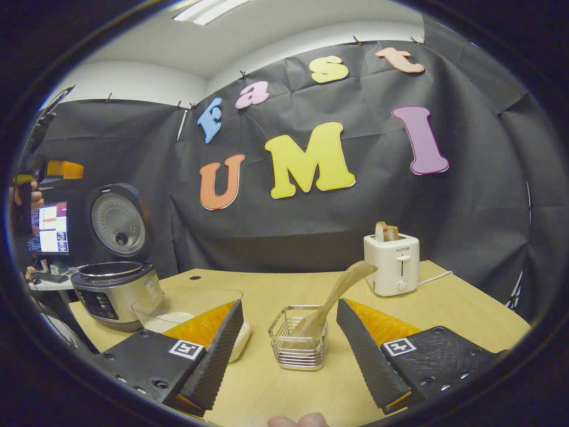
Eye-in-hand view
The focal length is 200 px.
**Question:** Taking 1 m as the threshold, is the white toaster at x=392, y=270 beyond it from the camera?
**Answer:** No.

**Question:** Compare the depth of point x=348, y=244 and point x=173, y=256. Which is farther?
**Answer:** point x=173, y=256

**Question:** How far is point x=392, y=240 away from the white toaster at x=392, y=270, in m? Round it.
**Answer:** 0.11

